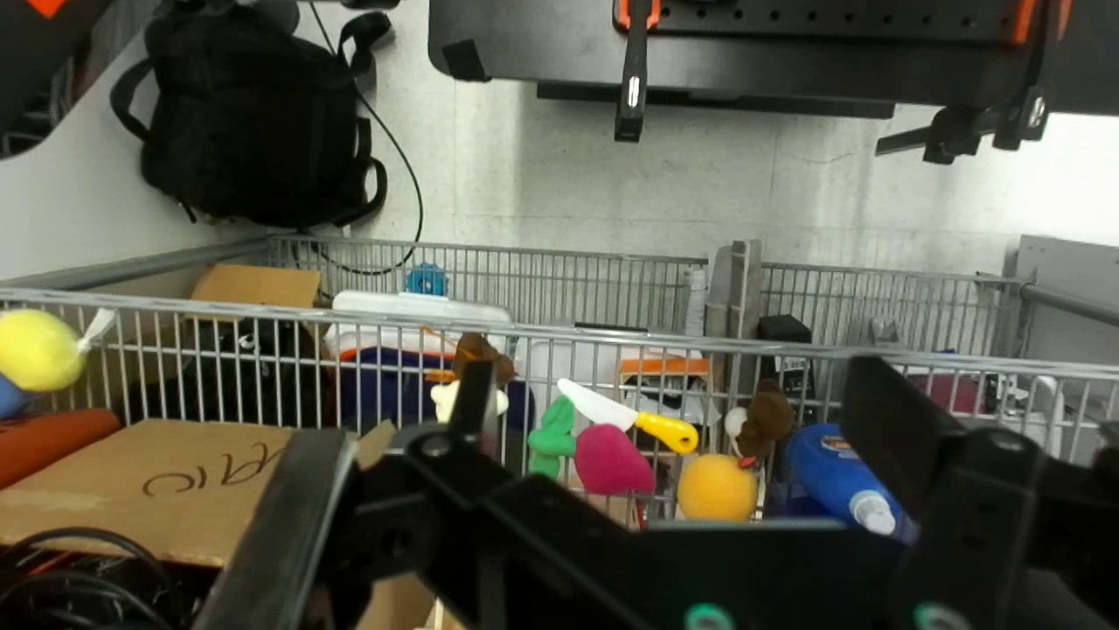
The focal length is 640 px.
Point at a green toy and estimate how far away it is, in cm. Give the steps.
Location: (549, 440)
Edge pixels: (528, 437), (573, 437)
Span in the image = 573 - 528 = 45 px
True span ≈ 4.1 cm
Depth = focal length * true span / span in the image = 640 * 4.1 / 45 = 58.3 cm
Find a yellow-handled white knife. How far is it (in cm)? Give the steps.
Location: (604, 409)
Edge pixels: (564, 394), (698, 443)
Span in the image = sqrt((698 - 564)^2 + (443 - 394)^2) = 143 px
True span ≈ 12.4 cm
Depth = focal length * true span / span in the image = 640 * 12.4 / 143 = 55.5 cm
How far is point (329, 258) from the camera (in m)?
1.309
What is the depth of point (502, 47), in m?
0.492
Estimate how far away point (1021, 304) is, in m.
1.072
